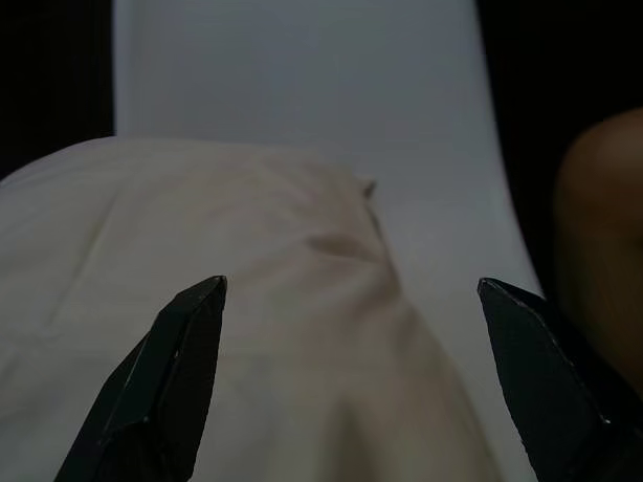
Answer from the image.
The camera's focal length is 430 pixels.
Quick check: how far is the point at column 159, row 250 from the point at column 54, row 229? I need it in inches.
Around 2.9 in.

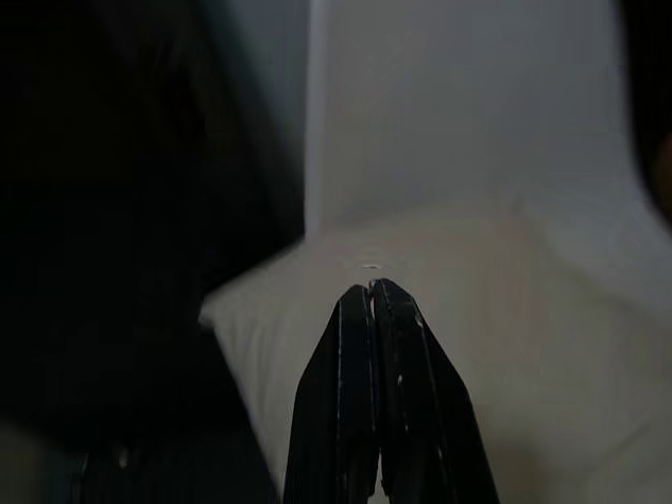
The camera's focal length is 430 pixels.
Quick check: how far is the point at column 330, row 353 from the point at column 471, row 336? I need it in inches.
Around 10.9 in.

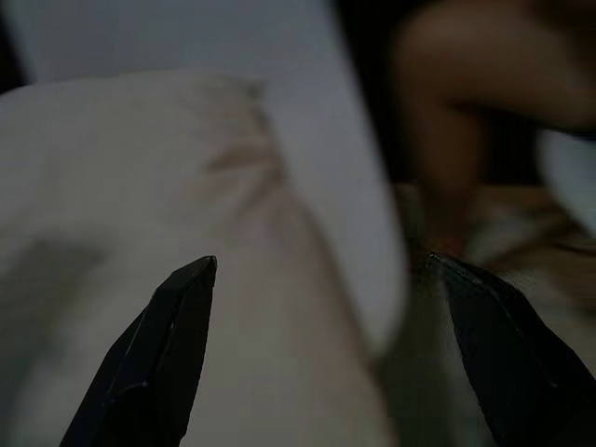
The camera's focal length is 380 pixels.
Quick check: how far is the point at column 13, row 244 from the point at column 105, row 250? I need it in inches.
Around 3.0 in.

